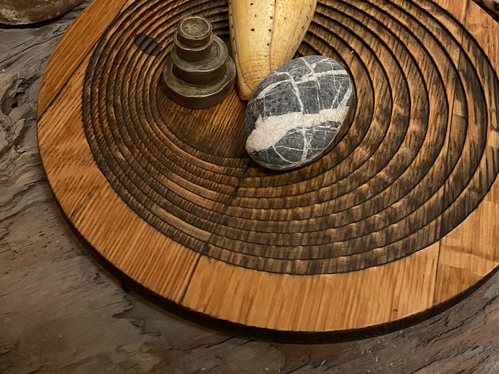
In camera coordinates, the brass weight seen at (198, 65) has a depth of 0.43 metres.
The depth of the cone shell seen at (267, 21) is 0.44 metres.
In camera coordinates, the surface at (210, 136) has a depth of 0.43 metres.
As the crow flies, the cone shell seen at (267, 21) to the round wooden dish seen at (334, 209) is 0.10 metres.
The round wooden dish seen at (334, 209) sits 0.39 metres from the camera.
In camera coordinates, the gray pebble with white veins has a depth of 0.40 metres.
